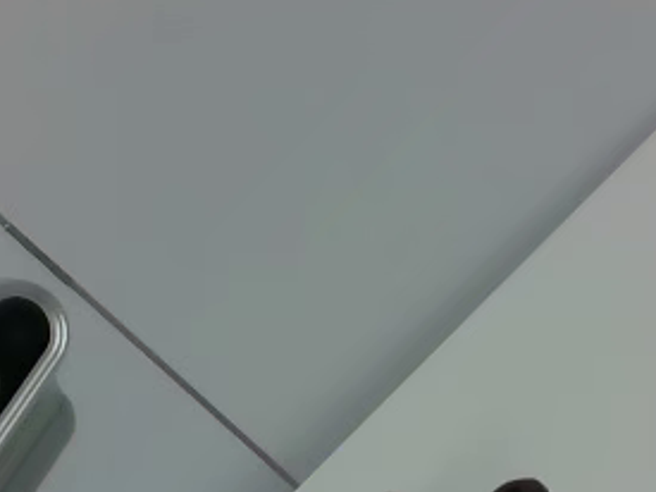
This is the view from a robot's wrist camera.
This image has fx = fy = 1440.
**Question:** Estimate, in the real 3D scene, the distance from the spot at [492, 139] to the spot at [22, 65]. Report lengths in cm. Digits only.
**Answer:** 26.0

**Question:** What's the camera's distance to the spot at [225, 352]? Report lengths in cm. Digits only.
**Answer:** 79.1

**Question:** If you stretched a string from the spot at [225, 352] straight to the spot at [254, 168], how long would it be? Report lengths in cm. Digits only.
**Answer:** 10.3

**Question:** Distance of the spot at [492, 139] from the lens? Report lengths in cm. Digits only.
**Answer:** 81.0

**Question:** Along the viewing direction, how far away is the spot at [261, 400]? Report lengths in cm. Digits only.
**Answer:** 80.5

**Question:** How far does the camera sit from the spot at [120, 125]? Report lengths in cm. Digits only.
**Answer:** 74.1

